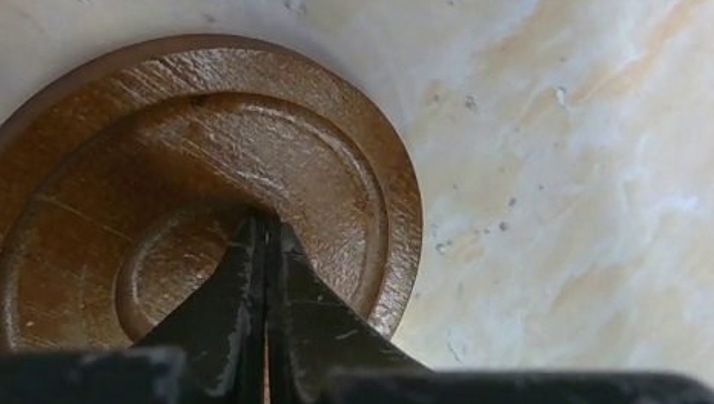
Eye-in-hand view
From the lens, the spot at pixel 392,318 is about 174 mm away.
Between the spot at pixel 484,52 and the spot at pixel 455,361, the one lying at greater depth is the spot at pixel 455,361.
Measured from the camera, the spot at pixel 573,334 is 236 mm away.
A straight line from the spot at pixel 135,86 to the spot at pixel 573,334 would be 174 mm long.
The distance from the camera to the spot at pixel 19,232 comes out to 121 mm.
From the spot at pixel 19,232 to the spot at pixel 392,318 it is 93 mm.
